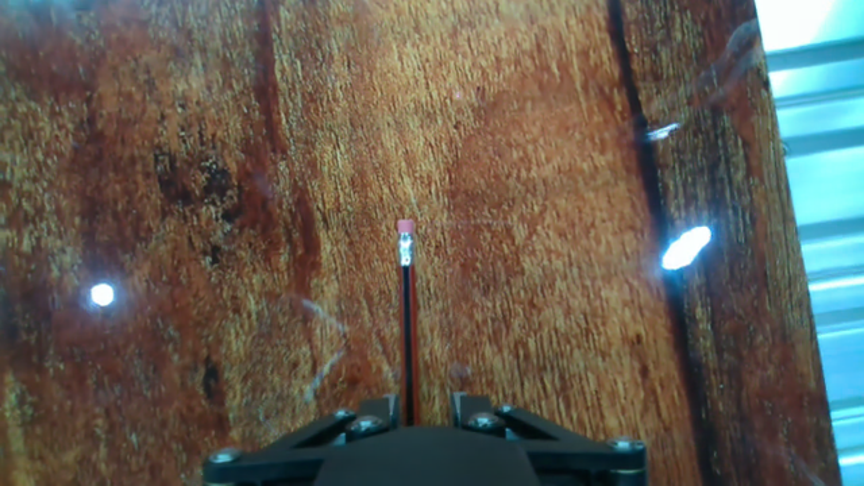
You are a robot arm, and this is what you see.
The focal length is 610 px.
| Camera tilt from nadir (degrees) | 0° |
